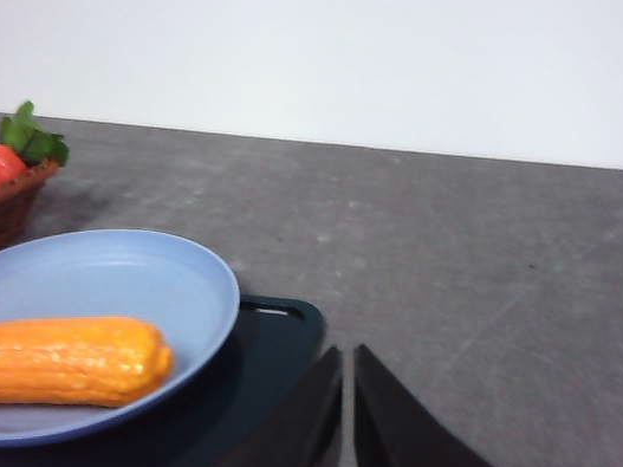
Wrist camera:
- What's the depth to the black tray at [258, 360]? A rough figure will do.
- 13 in
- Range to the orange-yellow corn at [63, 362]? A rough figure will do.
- 11 in
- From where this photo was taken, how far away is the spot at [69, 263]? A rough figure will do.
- 16 in
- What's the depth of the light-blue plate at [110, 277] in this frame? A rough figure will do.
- 16 in
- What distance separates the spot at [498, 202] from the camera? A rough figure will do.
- 22 in
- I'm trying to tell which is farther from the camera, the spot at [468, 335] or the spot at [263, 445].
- the spot at [468, 335]
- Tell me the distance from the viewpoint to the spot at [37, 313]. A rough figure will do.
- 15 in
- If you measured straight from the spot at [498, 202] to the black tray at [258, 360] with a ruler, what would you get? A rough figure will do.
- 14 in
